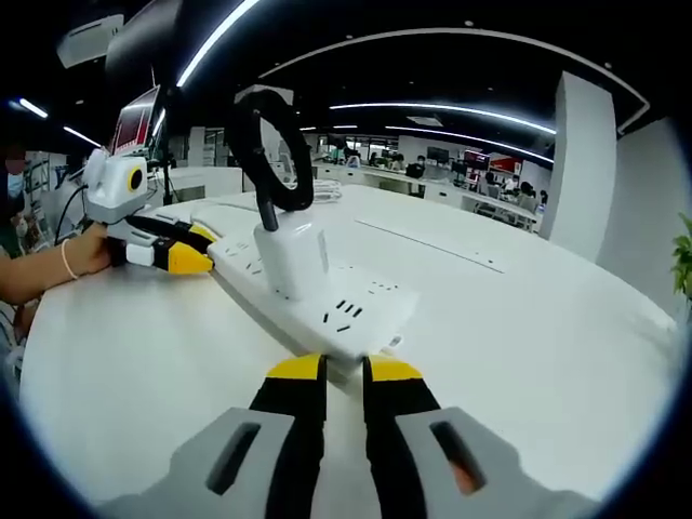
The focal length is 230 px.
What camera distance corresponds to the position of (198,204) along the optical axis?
1.651 feet

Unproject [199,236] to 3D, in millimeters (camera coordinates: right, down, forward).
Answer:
(-180, -27, 241)

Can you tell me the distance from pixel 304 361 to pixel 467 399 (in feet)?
0.37

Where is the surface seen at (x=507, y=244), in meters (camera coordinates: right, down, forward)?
(0.402, -0.032, 0.460)

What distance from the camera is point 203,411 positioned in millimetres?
90

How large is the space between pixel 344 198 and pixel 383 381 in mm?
653

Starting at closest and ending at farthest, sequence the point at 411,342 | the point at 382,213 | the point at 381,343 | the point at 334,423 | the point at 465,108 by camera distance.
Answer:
1. the point at 334,423
2. the point at 381,343
3. the point at 411,342
4. the point at 382,213
5. the point at 465,108

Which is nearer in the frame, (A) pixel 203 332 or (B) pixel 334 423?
(B) pixel 334 423

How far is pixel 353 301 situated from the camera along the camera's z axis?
0.16m

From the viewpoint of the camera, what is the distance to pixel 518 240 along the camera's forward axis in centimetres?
52.4

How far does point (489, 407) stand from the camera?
0.11m

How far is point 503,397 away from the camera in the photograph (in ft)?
0.37

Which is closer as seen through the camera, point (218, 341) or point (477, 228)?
point (218, 341)

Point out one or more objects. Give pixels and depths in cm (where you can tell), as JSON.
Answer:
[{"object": "strip", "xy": [324, 308], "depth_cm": 15.0}, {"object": "monitor", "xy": [130, 130]}]

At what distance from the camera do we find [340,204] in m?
0.59

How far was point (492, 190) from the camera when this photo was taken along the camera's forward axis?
9.353 feet

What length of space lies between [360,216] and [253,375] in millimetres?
417

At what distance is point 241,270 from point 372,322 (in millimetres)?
125
